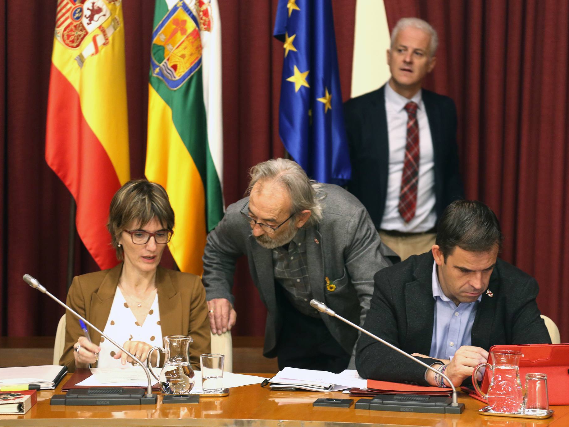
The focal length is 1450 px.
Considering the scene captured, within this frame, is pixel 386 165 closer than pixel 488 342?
No

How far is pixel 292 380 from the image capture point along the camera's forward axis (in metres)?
4.44

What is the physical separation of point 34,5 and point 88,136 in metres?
1.37

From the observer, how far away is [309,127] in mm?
7316

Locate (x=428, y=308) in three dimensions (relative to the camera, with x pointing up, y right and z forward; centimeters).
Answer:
(-31, 47, 478)

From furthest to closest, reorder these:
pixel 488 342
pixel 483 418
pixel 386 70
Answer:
pixel 386 70, pixel 488 342, pixel 483 418

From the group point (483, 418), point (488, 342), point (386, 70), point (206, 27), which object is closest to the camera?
point (483, 418)

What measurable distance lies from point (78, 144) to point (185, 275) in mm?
1824

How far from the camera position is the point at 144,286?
5.52 meters

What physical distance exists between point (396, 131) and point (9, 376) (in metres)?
3.21

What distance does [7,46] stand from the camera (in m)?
8.21

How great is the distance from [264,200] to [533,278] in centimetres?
104

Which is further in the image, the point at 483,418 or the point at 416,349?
the point at 416,349

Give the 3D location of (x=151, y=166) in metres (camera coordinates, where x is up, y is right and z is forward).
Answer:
(0.24, -0.67, 7.30)

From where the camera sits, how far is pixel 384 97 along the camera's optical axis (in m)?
7.39

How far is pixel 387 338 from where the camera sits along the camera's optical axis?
186 inches

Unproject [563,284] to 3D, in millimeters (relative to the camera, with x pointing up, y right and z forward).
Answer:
(-386, 1518, 7890)

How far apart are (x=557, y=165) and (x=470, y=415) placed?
424 cm

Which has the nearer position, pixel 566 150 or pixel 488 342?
pixel 488 342

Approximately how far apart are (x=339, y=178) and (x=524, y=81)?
1.47 metres

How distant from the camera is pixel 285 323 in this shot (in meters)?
6.30

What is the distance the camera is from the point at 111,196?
7327 mm

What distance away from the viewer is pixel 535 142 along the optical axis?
8.03 metres
